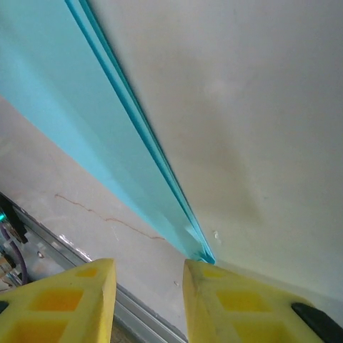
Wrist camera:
Work out where to send the fingers, relative to themselves, to reach the paper plane at (x=62, y=107).
(A) right 3.2cm, up 4.8cm, forward 3.1cm (B) right 3.2cm, down 4.8cm, forward 3.1cm (C) left 3.2cm, down 4.8cm, forward 3.1cm (D) left 3.2cm, up 4.8cm, forward 3.1cm
(D)
